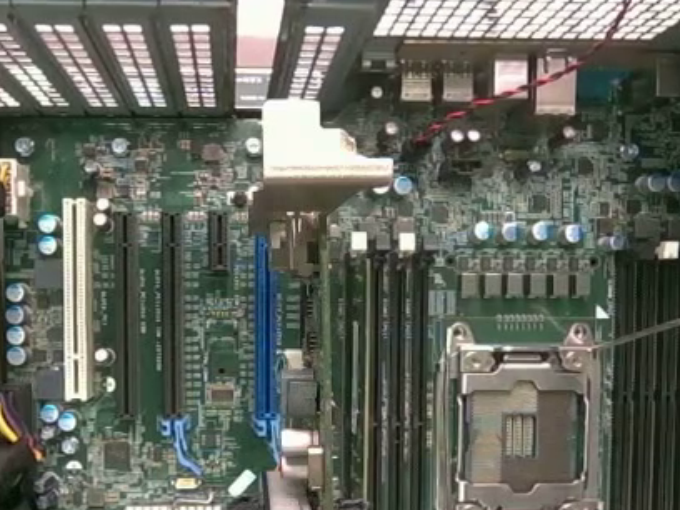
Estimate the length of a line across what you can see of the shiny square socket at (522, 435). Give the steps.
Physical span ≈ 7.6 cm
Edge pixels: (435, 435), (597, 435)
Span in the image = 597 - 435 = 162 px
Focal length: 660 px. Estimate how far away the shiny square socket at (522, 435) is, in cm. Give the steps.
Distance = focal length × physical span / span in the image = 660 × 7.6 / 162 = 31.0 cm
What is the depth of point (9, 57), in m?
0.218
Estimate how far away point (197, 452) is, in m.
0.294
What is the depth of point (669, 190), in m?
0.295
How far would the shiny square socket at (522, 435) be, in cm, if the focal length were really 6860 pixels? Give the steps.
Distance = focal length × physical span / span in the image = 6860 × 7.6 / 162 = 321.8 cm
